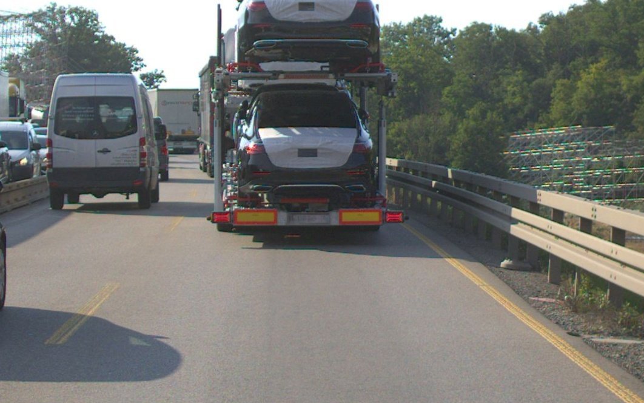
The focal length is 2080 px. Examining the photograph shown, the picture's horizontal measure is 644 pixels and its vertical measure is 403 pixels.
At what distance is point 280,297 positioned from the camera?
19.5m

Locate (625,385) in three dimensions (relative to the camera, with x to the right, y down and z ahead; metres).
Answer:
(1.89, 1.14, 12.96)

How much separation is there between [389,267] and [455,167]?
1412 cm

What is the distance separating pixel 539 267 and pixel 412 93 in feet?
16.8

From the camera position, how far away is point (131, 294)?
19.4 metres

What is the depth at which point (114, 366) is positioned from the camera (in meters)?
13.7

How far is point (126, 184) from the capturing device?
3931 centimetres

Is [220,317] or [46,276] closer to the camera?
[220,317]

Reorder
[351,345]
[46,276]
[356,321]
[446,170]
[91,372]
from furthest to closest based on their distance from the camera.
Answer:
[446,170], [46,276], [356,321], [351,345], [91,372]

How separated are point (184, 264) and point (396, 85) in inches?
300

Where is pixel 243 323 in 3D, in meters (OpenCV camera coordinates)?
(-0.64, 0.98, 16.83)

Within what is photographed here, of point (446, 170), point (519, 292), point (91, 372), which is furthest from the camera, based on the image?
point (446, 170)

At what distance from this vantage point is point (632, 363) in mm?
14408

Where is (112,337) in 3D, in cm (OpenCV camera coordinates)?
(-157, 101, 1559)

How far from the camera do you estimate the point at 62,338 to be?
15.5 metres

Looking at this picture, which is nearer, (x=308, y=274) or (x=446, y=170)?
(x=308, y=274)

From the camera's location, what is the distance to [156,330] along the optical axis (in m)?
16.2

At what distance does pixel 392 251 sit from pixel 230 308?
8.49 metres

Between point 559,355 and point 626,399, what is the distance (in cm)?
255

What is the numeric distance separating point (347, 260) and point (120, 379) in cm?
1152

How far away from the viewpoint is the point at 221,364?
45.8ft

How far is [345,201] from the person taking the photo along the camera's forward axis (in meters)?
28.5

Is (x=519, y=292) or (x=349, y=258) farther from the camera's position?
(x=349, y=258)
